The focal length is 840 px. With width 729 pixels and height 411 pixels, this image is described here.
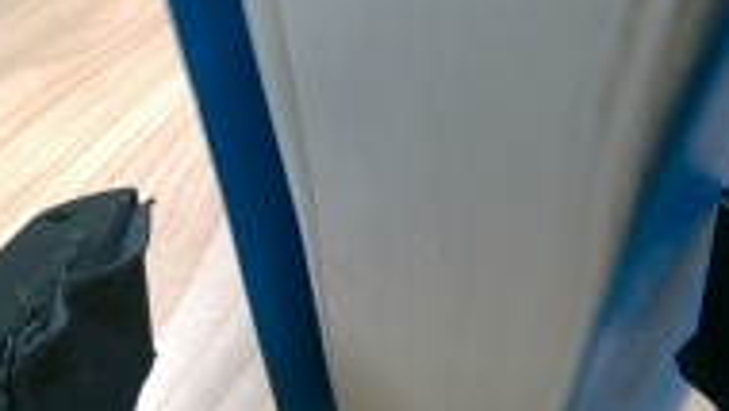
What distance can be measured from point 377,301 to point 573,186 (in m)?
0.036

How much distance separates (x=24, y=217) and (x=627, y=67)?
201mm

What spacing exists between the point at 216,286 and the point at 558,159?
148 mm

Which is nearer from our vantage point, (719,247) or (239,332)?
(719,247)

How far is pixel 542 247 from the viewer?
0.085 m

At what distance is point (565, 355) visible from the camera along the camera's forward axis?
0.302 ft

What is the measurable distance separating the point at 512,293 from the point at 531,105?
2.4cm

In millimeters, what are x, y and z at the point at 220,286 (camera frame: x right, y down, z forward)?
(-37, 21, 213)

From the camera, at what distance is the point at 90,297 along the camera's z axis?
0.279 ft

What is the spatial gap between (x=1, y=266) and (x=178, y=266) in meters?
0.133

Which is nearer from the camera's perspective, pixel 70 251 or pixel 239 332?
pixel 70 251

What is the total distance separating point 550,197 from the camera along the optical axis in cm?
8.1

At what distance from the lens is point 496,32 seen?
0.074 meters

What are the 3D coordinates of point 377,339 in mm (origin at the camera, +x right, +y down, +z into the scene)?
(2, 18, 111)

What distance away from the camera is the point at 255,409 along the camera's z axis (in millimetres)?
186

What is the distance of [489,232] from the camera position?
88 millimetres

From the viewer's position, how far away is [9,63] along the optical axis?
0.289 m

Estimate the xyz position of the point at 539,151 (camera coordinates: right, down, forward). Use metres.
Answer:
(0.016, -0.005, 0.079)

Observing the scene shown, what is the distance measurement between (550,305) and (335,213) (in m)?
0.028

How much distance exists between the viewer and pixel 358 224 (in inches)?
3.92
